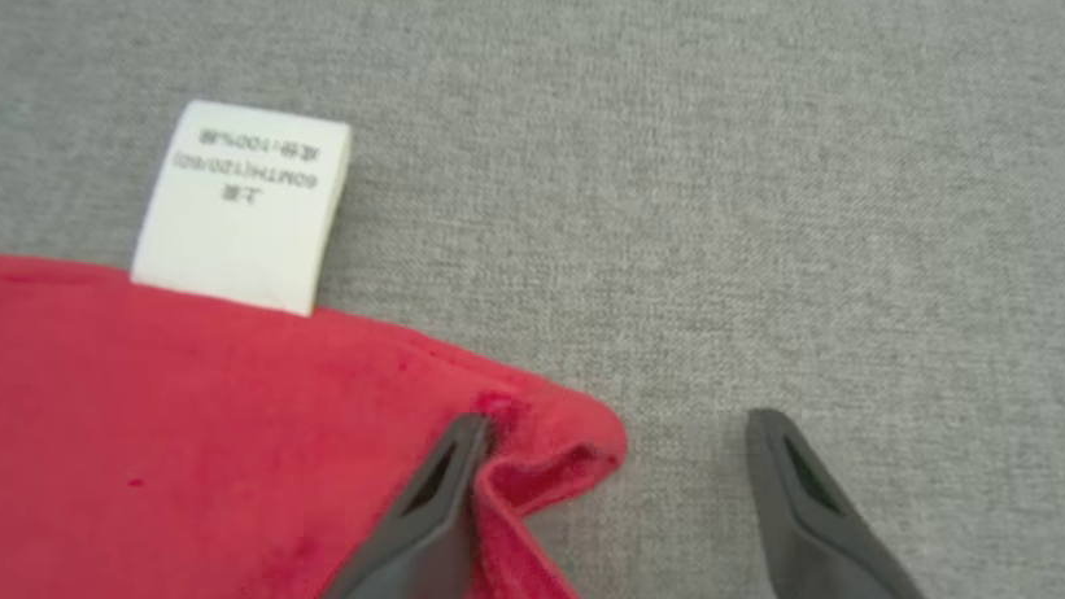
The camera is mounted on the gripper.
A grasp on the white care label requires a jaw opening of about 2.8 cm.
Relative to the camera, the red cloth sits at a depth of 9.1 cm.
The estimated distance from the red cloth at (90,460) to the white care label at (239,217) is 4.2 cm.
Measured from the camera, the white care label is 9.9 cm away.
